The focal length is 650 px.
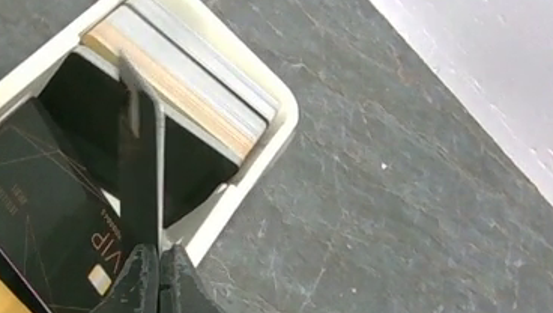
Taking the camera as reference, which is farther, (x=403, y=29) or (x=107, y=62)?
(x=403, y=29)

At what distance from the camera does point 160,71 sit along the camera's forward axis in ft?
0.892

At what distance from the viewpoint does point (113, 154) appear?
27.4 centimetres

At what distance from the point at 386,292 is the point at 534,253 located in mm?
164

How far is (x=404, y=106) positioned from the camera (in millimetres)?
478

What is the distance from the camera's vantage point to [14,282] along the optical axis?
0.238 meters

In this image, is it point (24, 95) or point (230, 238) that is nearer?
point (24, 95)

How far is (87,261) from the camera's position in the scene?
9.94 inches

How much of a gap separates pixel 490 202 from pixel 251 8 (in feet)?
0.723

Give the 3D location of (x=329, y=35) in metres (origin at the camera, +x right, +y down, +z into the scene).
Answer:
(0.034, -0.082, 0.460)

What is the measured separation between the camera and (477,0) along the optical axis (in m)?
0.509

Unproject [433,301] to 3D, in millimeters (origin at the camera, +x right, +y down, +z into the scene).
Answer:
(92, 87, 404)

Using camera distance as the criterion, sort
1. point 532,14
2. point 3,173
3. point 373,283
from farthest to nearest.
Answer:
point 532,14, point 373,283, point 3,173

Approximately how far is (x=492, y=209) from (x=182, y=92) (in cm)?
29.2

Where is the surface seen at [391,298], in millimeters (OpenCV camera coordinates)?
(64, 81, 383)

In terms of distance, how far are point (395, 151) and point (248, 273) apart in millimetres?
163

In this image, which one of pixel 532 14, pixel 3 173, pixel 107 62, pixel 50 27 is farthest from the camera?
pixel 532 14

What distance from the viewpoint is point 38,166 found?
23.8cm

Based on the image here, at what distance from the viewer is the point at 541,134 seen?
544 mm

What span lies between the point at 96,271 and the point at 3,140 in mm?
66

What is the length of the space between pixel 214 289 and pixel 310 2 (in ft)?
0.772

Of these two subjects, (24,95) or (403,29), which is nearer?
(24,95)

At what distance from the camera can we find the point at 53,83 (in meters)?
0.251
